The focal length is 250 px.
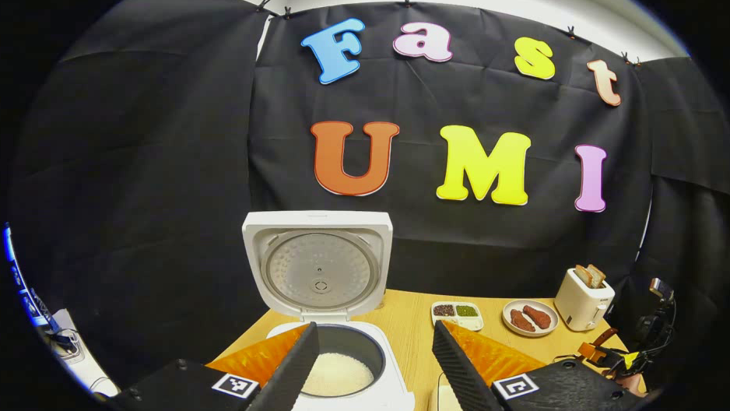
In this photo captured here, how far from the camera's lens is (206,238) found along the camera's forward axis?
701 mm

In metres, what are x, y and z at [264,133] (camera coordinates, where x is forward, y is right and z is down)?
(0.863, -0.390, -0.315)

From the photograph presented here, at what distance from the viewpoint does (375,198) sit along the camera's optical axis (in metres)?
0.850

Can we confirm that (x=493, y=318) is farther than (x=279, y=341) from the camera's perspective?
Yes

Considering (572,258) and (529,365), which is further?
(572,258)

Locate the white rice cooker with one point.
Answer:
(349, 402)

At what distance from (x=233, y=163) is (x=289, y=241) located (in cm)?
61.5

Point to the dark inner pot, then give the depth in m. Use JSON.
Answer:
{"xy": [335, 373], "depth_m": 0.353}

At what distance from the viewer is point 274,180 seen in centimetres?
88.8

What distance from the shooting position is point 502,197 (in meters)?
0.738

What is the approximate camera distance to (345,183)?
86.8 cm

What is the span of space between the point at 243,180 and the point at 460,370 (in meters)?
0.927

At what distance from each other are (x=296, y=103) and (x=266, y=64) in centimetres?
28.0

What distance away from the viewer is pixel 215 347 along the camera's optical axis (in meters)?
0.652

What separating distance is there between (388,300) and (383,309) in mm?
55

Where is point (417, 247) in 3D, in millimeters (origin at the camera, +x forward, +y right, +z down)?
(830, 180, 166)

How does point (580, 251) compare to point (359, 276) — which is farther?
point (580, 251)

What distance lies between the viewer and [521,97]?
661 millimetres

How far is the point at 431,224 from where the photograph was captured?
0.813 m
